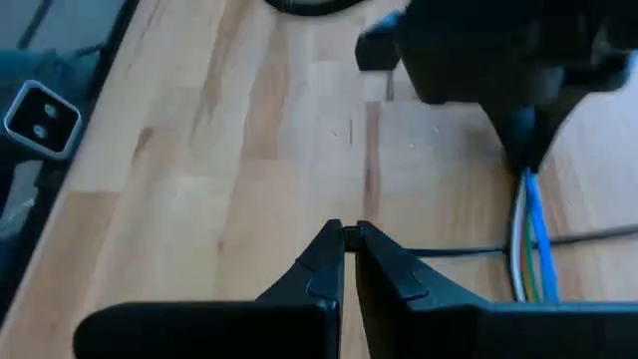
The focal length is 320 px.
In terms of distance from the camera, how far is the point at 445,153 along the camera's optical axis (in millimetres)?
208

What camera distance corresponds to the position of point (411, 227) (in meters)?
0.191

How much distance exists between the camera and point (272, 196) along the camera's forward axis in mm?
212

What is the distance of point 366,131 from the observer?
22.3 centimetres

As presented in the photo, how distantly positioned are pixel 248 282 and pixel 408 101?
0.527ft

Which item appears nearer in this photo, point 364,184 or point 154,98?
point 364,184

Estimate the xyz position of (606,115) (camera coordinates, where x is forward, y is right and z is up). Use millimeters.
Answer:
(202, 181, 41)

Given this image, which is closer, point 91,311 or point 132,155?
point 91,311

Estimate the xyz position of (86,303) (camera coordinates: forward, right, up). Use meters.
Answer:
(0.200, -0.146, -0.077)

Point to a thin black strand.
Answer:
[438,252]

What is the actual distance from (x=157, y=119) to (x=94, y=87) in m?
0.079

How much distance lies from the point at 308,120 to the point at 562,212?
167 millimetres

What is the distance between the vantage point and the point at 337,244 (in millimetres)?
83

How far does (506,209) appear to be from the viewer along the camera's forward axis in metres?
0.187

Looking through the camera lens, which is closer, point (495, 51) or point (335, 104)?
point (495, 51)

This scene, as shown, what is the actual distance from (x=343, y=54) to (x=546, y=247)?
19.0 centimetres

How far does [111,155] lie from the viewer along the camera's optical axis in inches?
9.72

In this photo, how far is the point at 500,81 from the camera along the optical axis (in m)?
0.115
